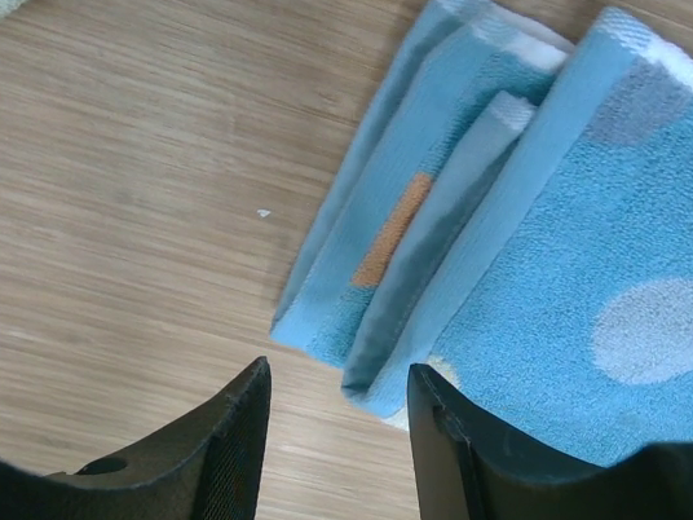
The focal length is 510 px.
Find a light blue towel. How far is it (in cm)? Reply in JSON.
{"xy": [489, 57], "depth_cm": 12.9}
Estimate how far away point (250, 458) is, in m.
0.115
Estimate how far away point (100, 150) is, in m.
0.160
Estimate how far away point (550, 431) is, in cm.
19.4
